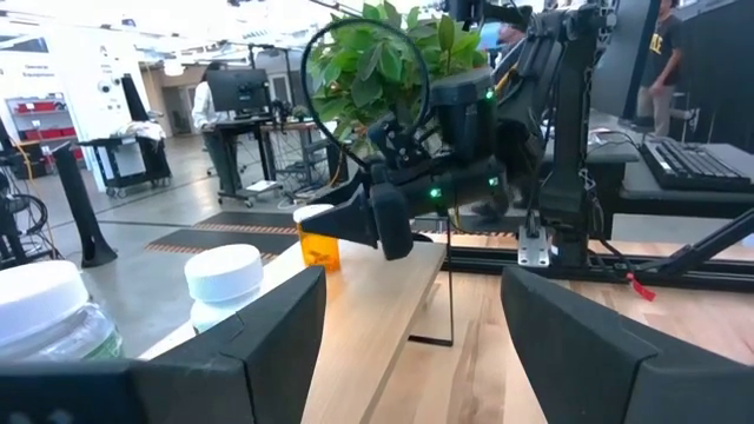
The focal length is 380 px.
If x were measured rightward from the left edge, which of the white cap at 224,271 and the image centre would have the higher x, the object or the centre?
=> the centre
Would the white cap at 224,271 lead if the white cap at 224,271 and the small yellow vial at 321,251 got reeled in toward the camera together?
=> yes
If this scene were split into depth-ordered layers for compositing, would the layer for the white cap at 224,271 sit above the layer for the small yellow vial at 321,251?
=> yes
